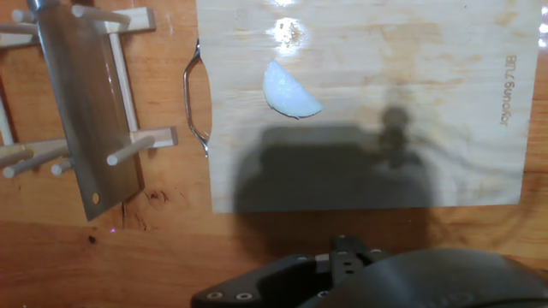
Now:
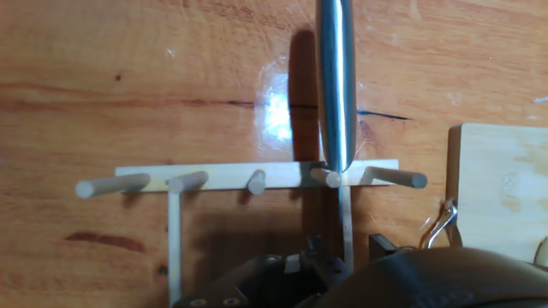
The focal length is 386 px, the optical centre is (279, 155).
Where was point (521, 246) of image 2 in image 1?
[253, 70]
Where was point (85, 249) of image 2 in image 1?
out of view
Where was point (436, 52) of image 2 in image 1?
out of view
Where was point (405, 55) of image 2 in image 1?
out of view
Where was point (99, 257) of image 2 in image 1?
out of view
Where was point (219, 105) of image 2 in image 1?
out of view
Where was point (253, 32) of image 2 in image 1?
out of view
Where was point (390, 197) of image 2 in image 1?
[157, 40]
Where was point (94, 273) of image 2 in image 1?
out of view
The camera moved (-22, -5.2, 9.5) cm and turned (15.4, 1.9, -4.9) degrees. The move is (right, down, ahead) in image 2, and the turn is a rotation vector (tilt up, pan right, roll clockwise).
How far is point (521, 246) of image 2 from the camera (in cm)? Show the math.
Match in image 1: (253, 70)
Lens distortion: small
Corrected for the turn = (253, 70) rotated by (-15.4, -1.9, 4.9) degrees = (244, 173)
Shift in x = 244 - 521 = -277 px
Pixels from centre = 244 - 279 = -35 px
Depth = (focal length * move right - pixels from centre * move ahead) / shift = (386 * (-22) - (-35) * 9.5) / (-277) = (-8492 - (-332.5)) / (-277) = -8159.5 / (-277) = 29.5 cm
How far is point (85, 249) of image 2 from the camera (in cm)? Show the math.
Match in image 1: out of view, so can't triangulate
Estimated depth: about 30.2 cm
